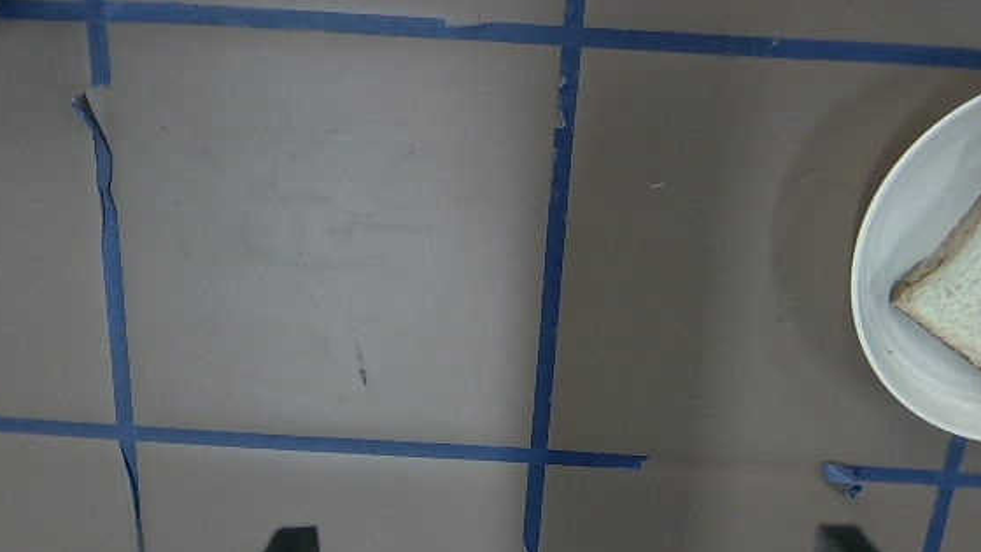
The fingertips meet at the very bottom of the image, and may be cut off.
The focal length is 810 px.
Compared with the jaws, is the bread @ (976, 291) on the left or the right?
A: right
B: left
A
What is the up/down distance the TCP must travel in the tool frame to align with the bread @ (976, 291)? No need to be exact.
1 cm up.
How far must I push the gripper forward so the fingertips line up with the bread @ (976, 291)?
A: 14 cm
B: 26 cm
B
